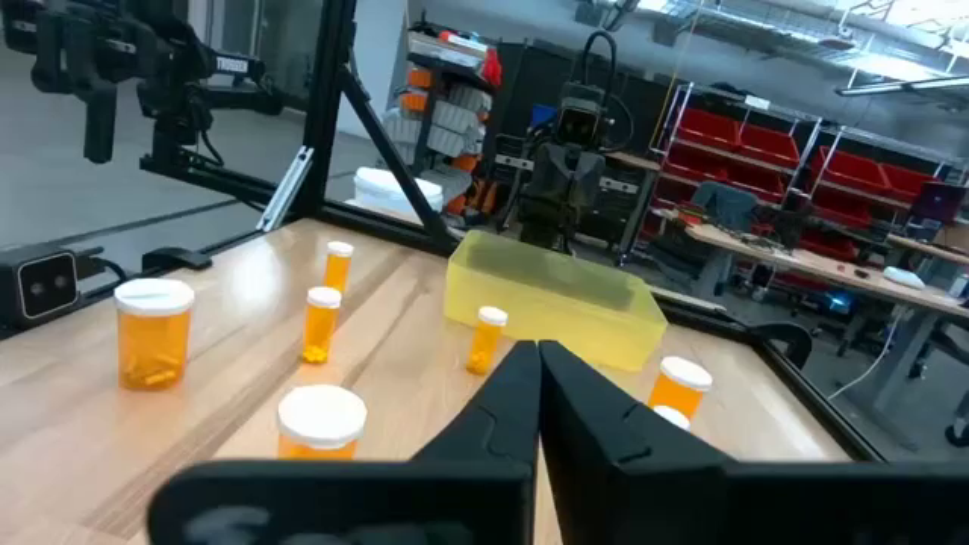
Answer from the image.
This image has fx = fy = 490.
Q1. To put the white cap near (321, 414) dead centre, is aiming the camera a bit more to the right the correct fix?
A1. no

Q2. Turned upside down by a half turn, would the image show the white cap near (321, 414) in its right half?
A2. yes

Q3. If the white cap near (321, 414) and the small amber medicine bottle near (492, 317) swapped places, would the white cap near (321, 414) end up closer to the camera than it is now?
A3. no

